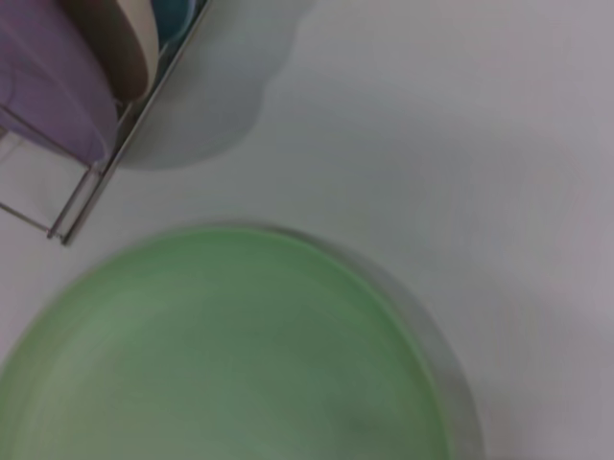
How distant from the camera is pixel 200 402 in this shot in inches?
9.29

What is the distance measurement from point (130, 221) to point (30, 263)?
0.185 feet

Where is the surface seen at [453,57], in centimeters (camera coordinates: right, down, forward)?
(6.4, -7.9, 26.7)

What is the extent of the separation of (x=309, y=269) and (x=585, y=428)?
0.377 ft

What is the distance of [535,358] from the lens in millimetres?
212

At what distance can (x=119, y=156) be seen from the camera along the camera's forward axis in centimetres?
30.0

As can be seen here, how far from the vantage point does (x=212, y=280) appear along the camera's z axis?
25.1 cm

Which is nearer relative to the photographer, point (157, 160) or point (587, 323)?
point (587, 323)

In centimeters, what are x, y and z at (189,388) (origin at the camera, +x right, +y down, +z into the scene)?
(-5.1, 6.4, 23.9)

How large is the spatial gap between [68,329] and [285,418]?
10.9 cm

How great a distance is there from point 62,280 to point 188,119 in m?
0.100

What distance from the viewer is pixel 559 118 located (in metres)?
0.243

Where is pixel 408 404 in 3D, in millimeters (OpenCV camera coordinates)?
(35, 64, 213)

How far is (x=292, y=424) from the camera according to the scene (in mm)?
223

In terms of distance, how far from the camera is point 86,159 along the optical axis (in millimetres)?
287

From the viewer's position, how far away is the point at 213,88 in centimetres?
29.9

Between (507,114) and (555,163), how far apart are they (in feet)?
0.099

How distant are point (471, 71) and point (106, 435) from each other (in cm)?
22.2

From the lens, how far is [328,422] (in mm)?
219
